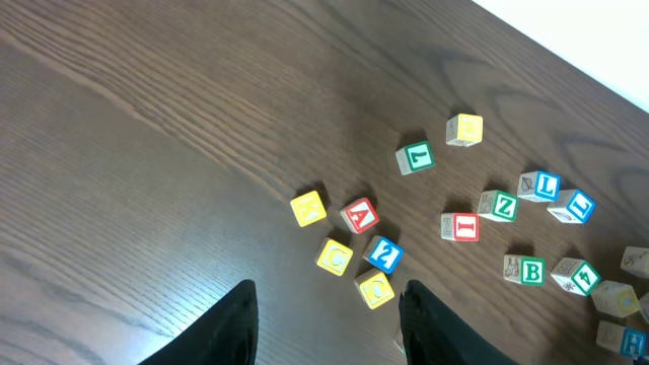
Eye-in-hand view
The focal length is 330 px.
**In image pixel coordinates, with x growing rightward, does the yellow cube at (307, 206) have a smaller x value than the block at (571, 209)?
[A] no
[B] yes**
[B] yes

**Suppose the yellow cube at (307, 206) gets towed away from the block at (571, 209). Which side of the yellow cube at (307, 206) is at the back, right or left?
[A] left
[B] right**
[B] right

